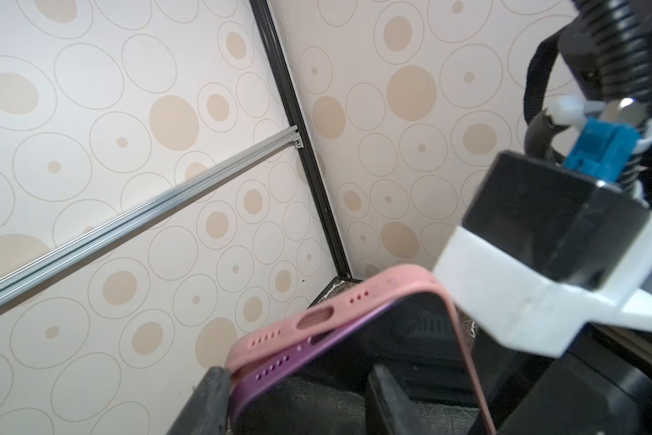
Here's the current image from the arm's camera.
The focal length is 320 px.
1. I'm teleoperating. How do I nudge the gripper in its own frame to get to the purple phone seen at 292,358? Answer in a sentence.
The purple phone seen at 292,358 is 0.000 metres to the left, 0.012 metres up and 0.001 metres back.
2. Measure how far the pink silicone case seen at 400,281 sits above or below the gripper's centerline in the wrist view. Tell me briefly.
A correction of 0.029 metres up.
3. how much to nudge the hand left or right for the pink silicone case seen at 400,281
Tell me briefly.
Estimate: 0.030 metres to the right.
